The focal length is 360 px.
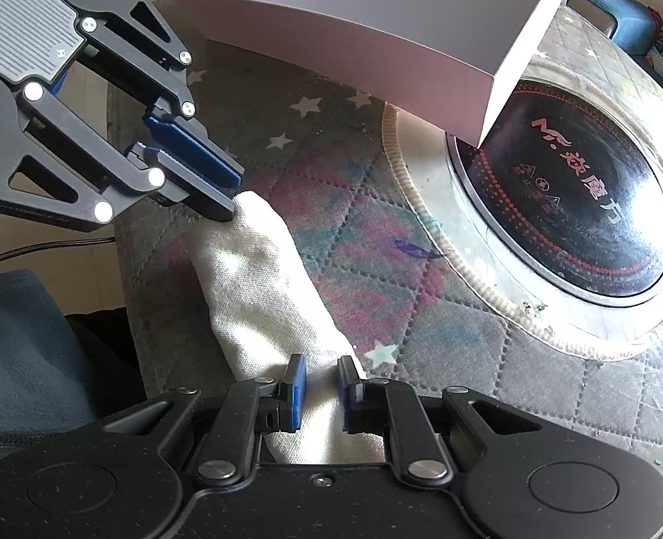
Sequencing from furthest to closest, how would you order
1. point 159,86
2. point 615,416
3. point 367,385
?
point 615,416
point 159,86
point 367,385

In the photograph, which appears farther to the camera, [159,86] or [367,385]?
[159,86]

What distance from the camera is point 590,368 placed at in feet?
0.56

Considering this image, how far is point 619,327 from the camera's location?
181 mm

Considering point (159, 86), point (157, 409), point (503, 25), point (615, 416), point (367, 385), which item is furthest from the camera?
point (503, 25)

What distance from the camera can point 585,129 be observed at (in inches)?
10.14

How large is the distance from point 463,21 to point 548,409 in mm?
318

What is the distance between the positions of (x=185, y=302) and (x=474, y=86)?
0.692 feet

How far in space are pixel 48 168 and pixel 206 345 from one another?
128 millimetres

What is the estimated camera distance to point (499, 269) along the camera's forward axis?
20.2 cm

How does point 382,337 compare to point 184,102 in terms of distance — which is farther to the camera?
point 382,337

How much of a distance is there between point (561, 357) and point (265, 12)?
0.31 meters

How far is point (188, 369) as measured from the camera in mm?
183

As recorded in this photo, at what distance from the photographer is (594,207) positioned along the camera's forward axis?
0.22m

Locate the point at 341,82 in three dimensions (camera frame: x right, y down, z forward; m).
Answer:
(0.009, -0.156, 0.270)

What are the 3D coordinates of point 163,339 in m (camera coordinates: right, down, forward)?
(-0.099, 0.041, 0.191)

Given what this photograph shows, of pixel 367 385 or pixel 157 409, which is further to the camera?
pixel 367 385

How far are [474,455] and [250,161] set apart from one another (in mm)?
232

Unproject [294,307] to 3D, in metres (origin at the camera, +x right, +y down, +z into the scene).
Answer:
(-0.016, 0.017, 0.156)

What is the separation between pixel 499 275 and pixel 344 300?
3.79 inches

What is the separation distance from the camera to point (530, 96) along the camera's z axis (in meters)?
0.27

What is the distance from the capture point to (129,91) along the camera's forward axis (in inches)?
5.23

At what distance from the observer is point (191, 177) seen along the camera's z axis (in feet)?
0.48
